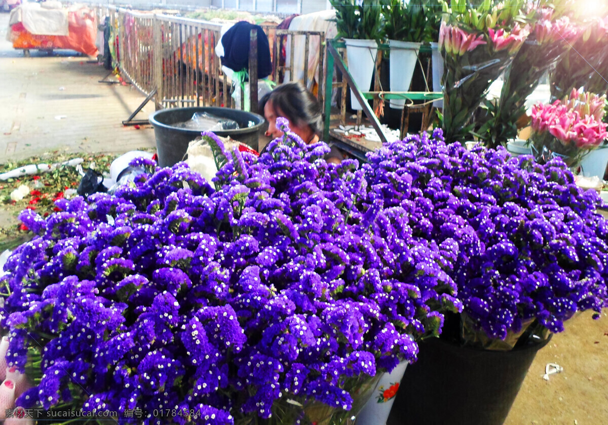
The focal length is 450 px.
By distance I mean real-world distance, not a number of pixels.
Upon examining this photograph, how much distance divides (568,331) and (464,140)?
137cm

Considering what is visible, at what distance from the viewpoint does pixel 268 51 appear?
5309mm

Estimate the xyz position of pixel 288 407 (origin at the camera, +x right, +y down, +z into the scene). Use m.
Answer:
(-0.04, 0.45, 1.02)

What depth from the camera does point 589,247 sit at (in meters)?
1.37

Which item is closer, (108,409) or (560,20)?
(108,409)

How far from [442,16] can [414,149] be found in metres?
1.39

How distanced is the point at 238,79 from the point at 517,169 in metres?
4.38

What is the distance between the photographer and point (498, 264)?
1395 mm

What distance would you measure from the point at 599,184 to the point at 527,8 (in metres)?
1.07

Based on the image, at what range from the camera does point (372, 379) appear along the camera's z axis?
1128 millimetres

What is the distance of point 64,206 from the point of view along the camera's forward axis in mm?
1294

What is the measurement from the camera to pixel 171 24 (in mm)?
6895

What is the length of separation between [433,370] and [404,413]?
0.34m

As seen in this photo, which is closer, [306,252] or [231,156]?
[306,252]

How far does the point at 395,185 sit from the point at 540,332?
76 cm

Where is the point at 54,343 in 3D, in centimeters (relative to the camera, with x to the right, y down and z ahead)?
(-52, 27, 92)

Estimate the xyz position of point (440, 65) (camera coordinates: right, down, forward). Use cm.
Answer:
(98, -105, 320)

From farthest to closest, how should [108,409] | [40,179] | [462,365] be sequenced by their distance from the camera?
[40,179] > [462,365] > [108,409]

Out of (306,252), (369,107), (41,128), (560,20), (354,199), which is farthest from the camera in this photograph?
(41,128)

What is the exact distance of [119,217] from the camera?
3.92 feet

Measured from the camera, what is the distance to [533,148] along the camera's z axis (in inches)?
96.5

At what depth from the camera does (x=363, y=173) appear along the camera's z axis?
1506 millimetres

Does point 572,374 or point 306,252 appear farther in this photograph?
point 572,374
